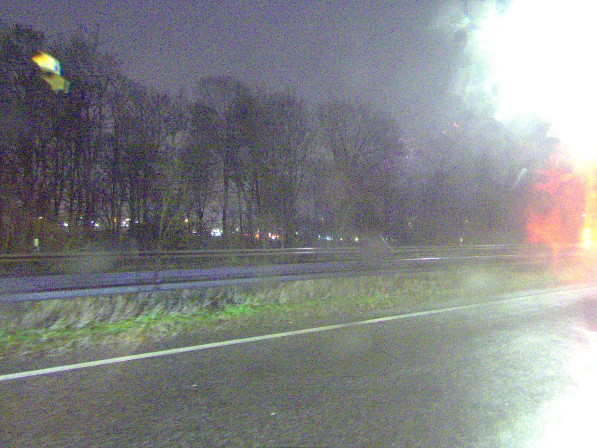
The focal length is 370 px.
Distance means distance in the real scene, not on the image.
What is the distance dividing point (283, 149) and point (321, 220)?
47.5 feet

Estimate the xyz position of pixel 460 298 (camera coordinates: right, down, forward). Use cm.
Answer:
(330, 146, 748)

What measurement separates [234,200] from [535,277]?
2607cm

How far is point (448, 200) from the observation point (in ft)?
206

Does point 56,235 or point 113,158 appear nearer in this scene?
point 56,235

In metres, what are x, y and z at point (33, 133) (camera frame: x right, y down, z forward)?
(-17.72, -5.85, 24.55)

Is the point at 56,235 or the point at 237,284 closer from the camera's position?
the point at 237,284

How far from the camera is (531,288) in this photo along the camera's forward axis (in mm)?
9019

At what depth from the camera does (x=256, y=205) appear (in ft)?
84.9

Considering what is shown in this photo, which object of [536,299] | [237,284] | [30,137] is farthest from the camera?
[30,137]

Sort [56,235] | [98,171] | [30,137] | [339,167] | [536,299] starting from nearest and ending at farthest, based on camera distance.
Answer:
[536,299]
[56,235]
[339,167]
[30,137]
[98,171]

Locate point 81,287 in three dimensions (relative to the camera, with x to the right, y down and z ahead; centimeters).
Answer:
(-301, 85, 508)

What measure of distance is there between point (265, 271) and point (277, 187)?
18565 mm

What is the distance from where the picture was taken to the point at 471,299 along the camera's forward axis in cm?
740

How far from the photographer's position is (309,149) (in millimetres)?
26243

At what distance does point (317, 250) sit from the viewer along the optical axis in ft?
63.3

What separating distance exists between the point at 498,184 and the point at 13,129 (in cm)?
6507

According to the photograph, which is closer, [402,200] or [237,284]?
[237,284]

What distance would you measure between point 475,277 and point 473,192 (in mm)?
50190

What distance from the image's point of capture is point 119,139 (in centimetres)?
3695

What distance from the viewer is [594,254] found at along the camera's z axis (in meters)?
7.86

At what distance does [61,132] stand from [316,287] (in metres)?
25.3

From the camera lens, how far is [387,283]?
8.13m
